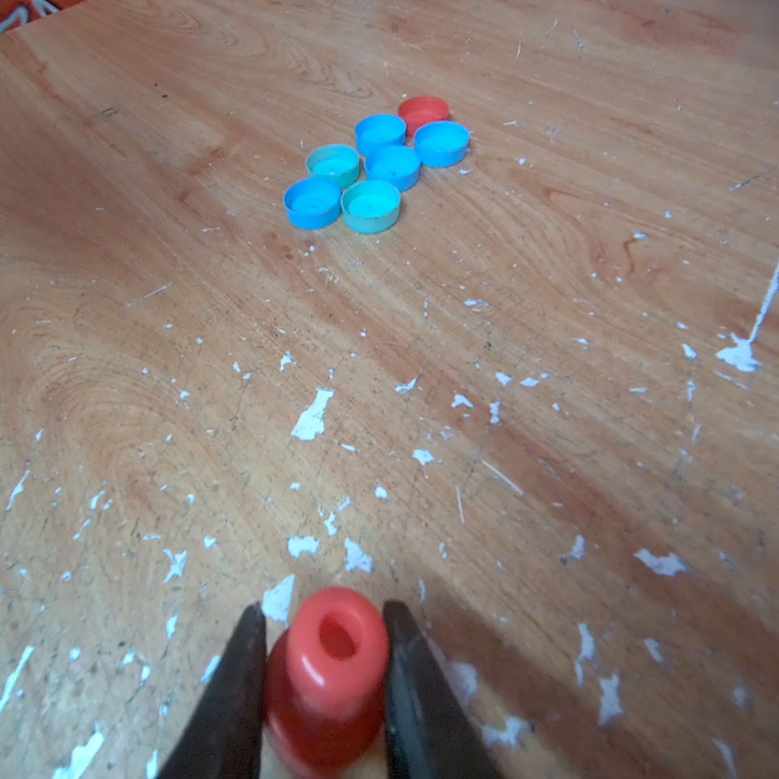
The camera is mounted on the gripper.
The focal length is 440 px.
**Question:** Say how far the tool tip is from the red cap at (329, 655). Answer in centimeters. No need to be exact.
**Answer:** 2 cm.

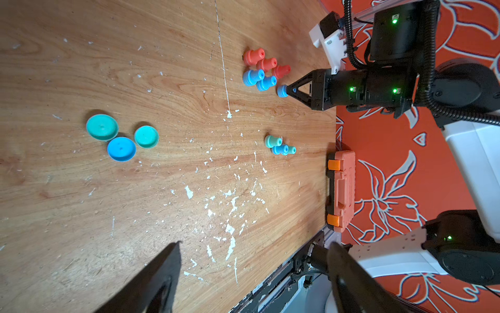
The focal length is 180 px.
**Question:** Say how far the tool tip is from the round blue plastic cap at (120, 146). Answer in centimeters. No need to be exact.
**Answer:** 19 cm.

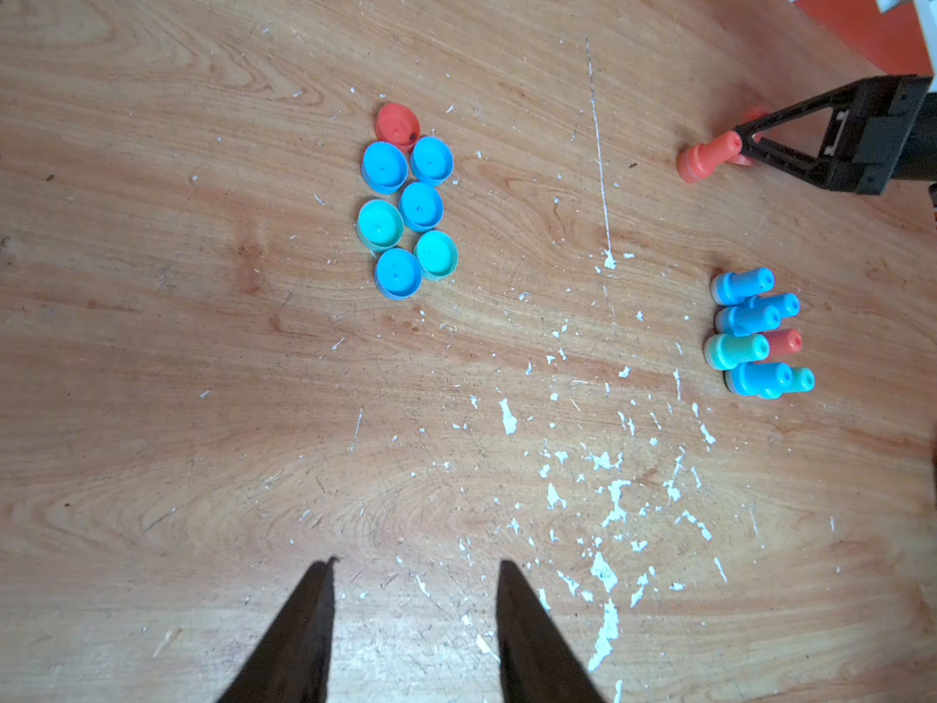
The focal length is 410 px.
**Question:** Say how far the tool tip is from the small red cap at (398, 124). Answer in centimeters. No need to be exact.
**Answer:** 23 cm.

